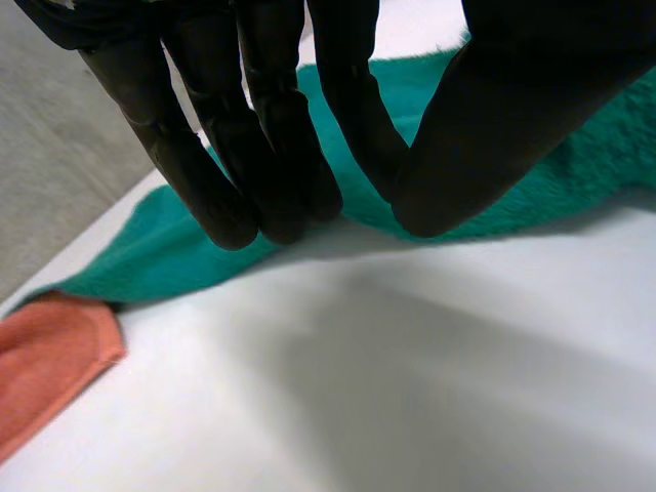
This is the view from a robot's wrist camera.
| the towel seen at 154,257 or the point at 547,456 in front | the point at 547,456 |
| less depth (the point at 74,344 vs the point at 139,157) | the point at 74,344 |
